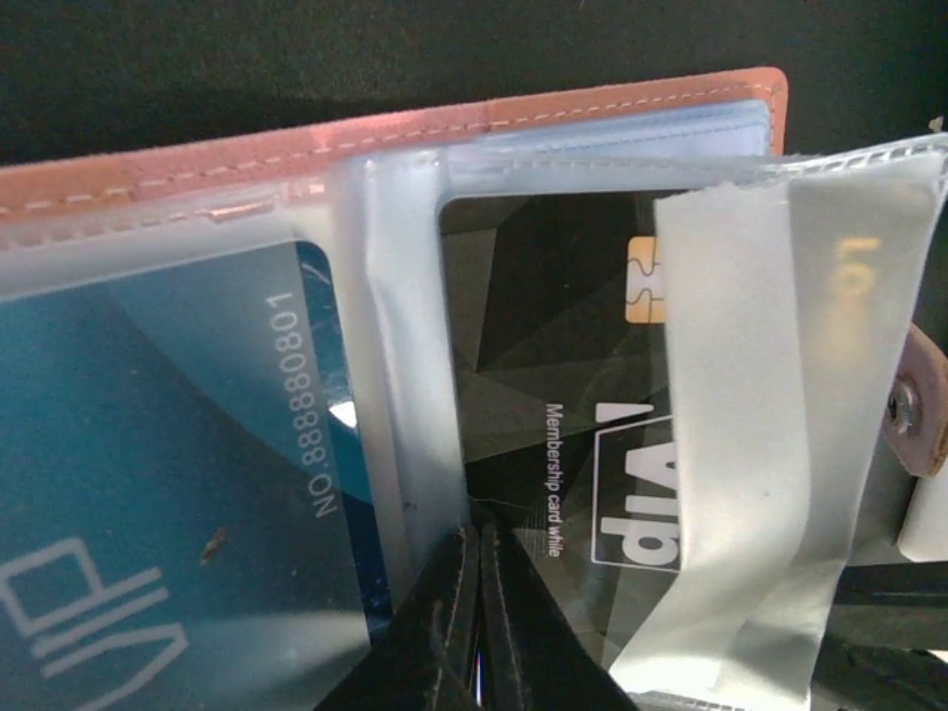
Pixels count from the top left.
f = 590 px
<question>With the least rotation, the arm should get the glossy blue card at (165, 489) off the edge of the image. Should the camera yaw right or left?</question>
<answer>right</answer>
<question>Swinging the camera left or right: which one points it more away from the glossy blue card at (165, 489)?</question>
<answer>right</answer>
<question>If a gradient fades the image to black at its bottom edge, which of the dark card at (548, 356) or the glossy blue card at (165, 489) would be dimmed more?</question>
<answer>the glossy blue card</answer>
